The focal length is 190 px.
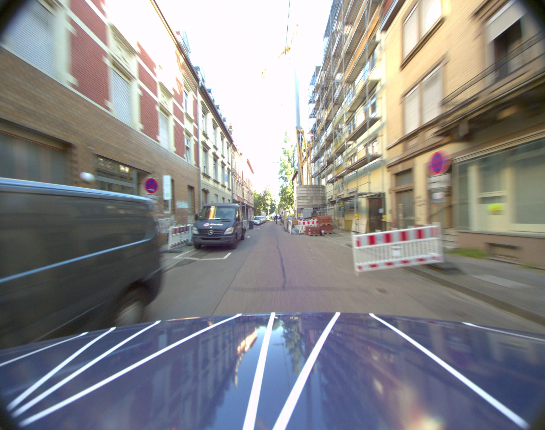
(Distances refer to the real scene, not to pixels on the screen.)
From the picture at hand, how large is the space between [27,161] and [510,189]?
511 inches

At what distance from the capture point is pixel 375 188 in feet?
37.5

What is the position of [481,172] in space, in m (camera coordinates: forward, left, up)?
(6.24, -6.78, 1.45)

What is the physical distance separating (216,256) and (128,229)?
5930 mm

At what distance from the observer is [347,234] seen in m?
14.3

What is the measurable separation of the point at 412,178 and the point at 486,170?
2604 mm

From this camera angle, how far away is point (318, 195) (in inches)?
738

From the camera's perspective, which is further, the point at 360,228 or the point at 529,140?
the point at 360,228

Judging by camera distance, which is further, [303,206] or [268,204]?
[268,204]

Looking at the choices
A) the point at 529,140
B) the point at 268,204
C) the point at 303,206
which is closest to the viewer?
the point at 529,140

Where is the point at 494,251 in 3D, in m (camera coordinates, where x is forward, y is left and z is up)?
(5.48, -6.33, -0.99)

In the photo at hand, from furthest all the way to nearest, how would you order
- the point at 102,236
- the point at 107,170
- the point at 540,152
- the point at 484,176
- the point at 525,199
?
the point at 107,170
the point at 484,176
the point at 525,199
the point at 540,152
the point at 102,236

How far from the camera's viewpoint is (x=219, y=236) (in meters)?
8.15

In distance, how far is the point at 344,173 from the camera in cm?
1422

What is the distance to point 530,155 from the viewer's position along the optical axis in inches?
200

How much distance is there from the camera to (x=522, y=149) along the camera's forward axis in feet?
15.4

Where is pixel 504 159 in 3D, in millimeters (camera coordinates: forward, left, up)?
(5560, -6720, 1685)

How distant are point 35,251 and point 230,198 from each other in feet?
81.9

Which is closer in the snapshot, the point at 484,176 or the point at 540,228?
the point at 540,228

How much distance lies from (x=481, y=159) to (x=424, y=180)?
7.22 ft

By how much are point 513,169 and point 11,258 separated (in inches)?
384

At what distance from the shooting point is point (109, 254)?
7.14 ft

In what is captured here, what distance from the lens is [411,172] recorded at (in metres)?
8.72
